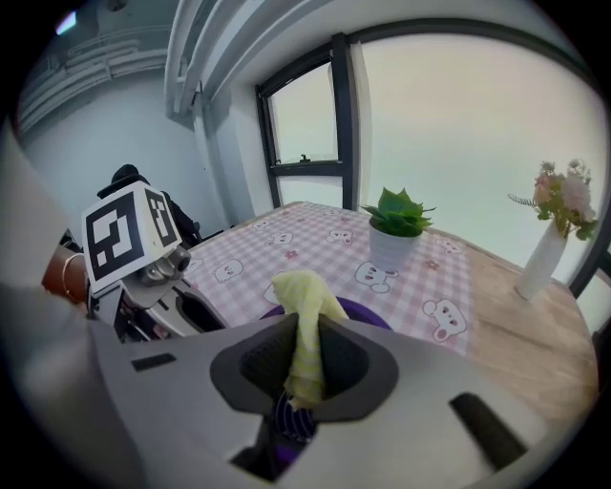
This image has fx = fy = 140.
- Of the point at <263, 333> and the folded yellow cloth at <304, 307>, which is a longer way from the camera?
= folded yellow cloth at <304, 307>
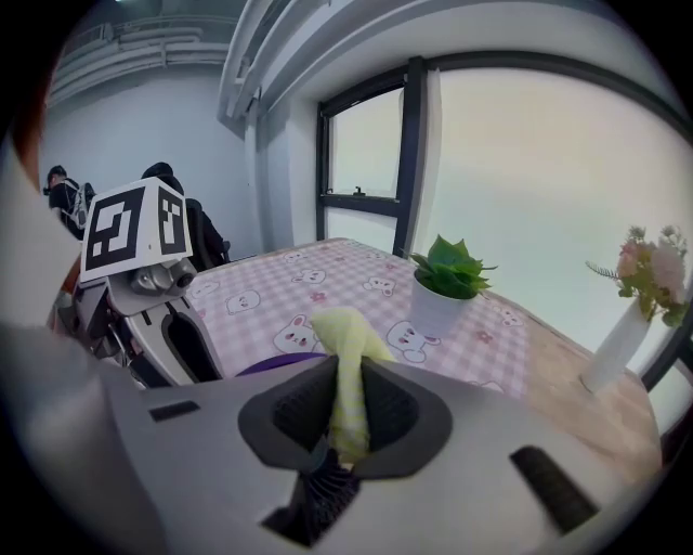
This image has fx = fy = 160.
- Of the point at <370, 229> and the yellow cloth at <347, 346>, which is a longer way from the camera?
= point at <370, 229>
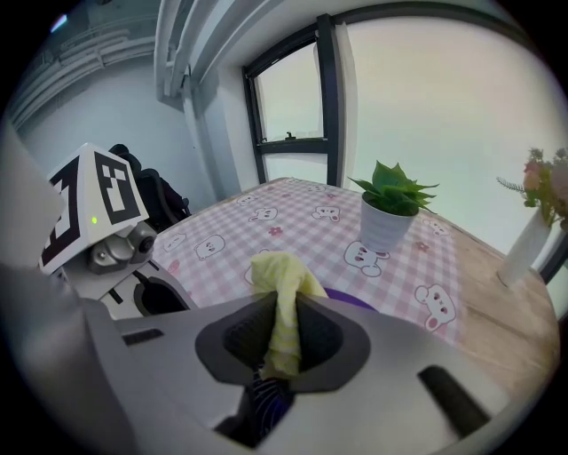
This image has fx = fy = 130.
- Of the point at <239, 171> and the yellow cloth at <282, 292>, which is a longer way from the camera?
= point at <239, 171>
